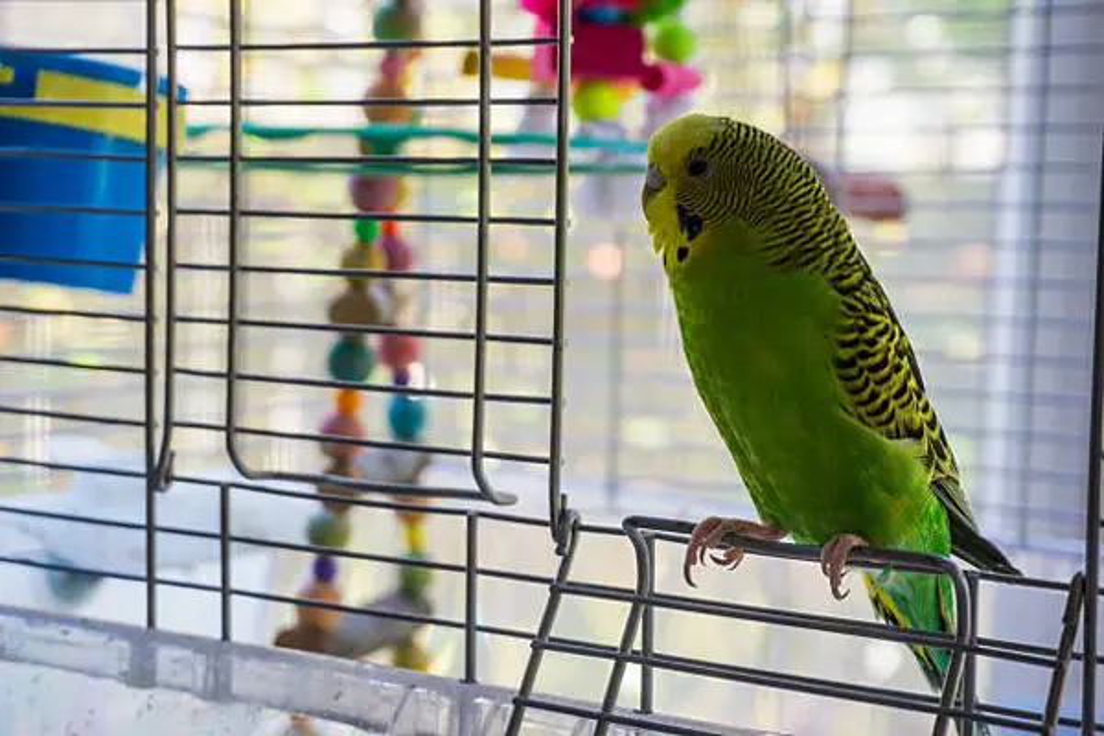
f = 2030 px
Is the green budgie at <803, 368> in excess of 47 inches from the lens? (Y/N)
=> N
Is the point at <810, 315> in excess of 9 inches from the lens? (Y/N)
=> Y
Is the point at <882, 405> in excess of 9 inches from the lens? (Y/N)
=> Y
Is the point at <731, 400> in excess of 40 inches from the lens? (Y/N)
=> N
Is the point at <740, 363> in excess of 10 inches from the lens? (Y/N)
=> Y
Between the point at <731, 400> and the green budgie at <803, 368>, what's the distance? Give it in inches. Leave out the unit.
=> 0.8
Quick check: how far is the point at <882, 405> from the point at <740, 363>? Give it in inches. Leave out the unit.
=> 1.4
